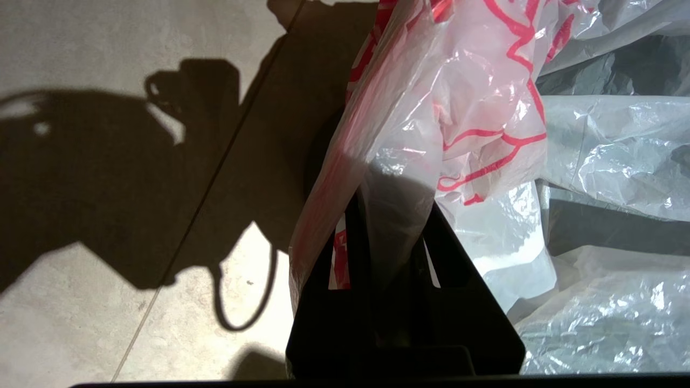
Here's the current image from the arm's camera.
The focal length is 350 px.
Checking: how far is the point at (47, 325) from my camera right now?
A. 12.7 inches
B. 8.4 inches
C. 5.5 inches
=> A
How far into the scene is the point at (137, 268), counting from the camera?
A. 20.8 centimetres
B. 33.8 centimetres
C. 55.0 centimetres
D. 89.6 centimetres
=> B
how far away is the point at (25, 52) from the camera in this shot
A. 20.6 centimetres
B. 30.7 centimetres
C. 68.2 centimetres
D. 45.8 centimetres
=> B
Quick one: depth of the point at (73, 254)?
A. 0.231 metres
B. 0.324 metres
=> B
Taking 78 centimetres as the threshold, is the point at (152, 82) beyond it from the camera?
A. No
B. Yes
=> A
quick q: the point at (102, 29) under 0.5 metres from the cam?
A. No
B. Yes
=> B
